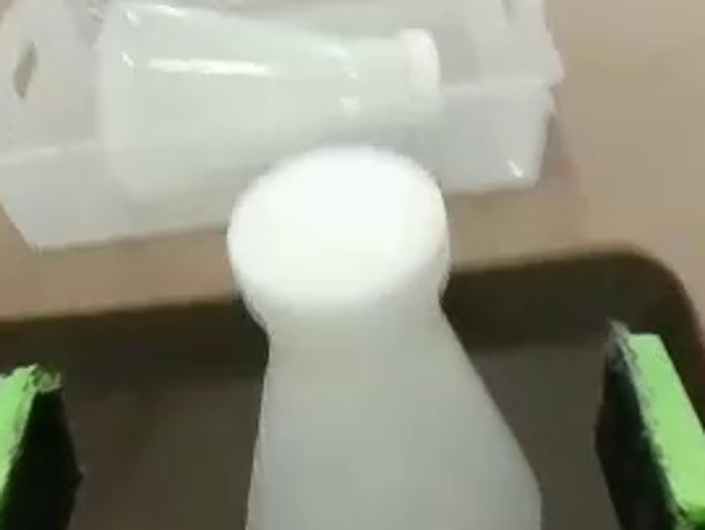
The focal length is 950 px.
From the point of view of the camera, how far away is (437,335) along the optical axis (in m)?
0.23

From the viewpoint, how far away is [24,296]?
1.505 ft

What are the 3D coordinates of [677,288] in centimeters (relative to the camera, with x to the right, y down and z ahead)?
(13.3, 1.2, 37.3)

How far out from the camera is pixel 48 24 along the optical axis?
53.9 cm

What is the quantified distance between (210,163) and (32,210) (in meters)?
0.10

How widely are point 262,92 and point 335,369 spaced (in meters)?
0.24

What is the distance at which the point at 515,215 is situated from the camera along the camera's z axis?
0.46 meters

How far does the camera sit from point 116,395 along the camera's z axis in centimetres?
40.4

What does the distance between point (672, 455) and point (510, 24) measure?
42.3cm

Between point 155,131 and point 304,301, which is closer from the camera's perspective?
point 304,301

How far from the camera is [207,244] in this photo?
0.47 meters

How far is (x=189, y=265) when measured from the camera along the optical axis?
461mm

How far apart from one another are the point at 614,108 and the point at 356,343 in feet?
1.11

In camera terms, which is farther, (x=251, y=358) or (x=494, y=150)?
(x=494, y=150)

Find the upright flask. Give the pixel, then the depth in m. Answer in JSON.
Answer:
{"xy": [382, 450], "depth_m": 0.240}

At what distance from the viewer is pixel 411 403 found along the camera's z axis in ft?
0.76

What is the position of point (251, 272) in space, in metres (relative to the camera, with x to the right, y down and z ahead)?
(-0.022, 0.002, 0.205)

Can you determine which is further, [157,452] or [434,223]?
[157,452]
